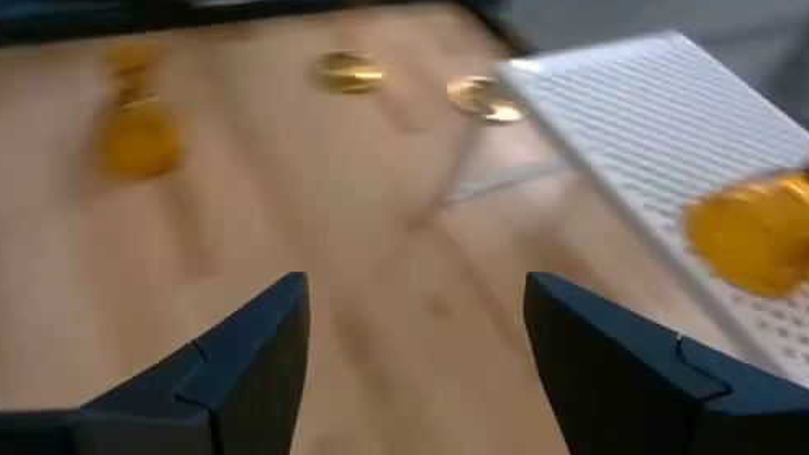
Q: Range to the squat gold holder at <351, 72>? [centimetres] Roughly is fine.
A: 53
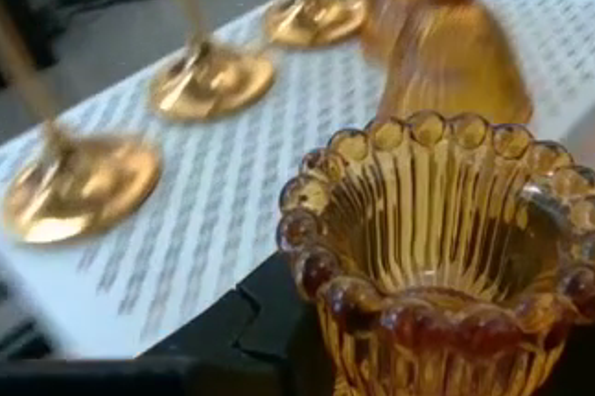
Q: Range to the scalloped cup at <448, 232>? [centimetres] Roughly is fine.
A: 10
